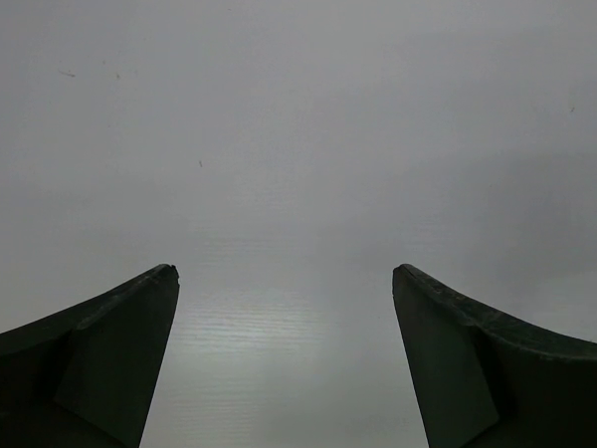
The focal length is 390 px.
> I'm wondering how far point (344, 91) is from point (398, 60). Answer in m. Round it.
0.07 m
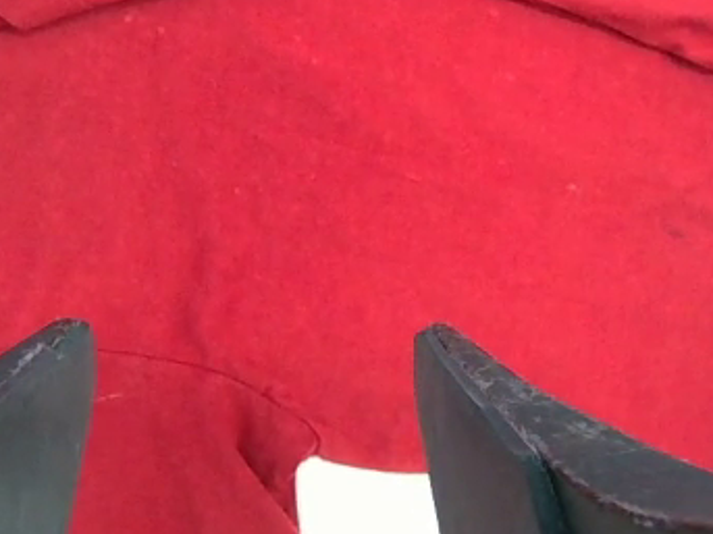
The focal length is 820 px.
> I'm wondering how far point (134, 383) is from point (597, 107). Answer in m. Round it.
0.24 m
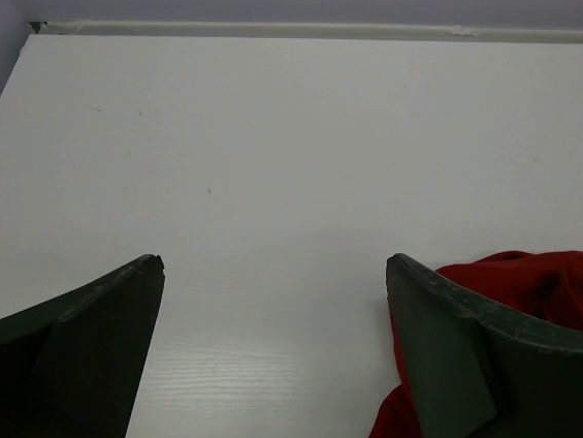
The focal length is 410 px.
> I'm wondering how far point (467, 32) is from point (288, 237). Answer in m. Round it.
0.40 m
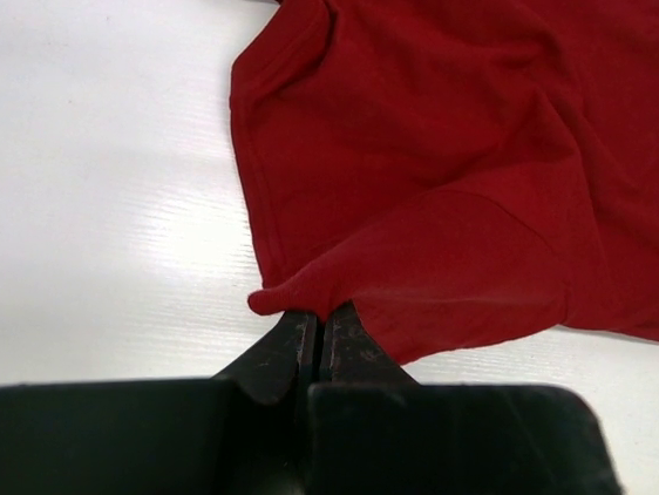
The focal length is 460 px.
> I'm wondering how far point (49, 114) is from point (9, 94). Answer in m. Round it.
0.03 m
